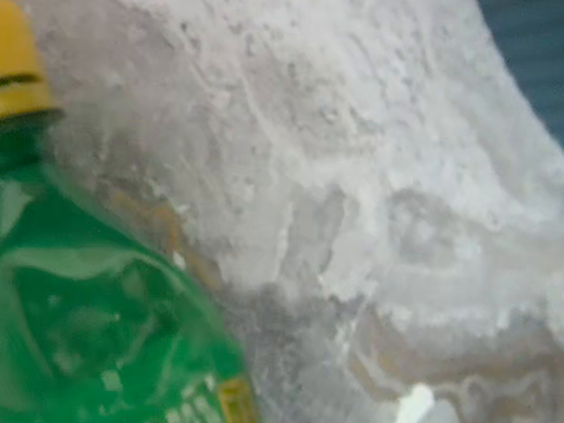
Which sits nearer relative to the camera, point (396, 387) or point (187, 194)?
point (187, 194)

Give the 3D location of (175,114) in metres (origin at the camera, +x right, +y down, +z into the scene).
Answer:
(-0.021, -0.018, 0.106)

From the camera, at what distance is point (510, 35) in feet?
0.45

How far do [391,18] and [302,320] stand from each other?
0.211 ft

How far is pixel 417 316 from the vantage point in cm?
13.8

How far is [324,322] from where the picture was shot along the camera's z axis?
126mm

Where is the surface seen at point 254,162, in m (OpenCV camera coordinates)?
(-0.006, -0.009, 0.116)

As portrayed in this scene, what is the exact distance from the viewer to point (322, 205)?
12.4 centimetres

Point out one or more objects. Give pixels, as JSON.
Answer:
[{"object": "crumpled green bottle", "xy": [37, 369]}]

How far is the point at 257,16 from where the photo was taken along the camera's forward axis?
4.47 inches

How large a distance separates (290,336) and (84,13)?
7.6 centimetres

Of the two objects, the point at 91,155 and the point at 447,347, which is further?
the point at 447,347

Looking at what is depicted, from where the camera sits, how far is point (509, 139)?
146 mm

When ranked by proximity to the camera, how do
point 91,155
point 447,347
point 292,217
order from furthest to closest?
point 447,347, point 292,217, point 91,155

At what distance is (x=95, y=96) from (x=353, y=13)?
59 mm

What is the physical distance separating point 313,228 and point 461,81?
0.154 ft

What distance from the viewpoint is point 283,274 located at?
12.1cm

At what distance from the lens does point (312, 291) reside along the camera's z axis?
12.4 centimetres
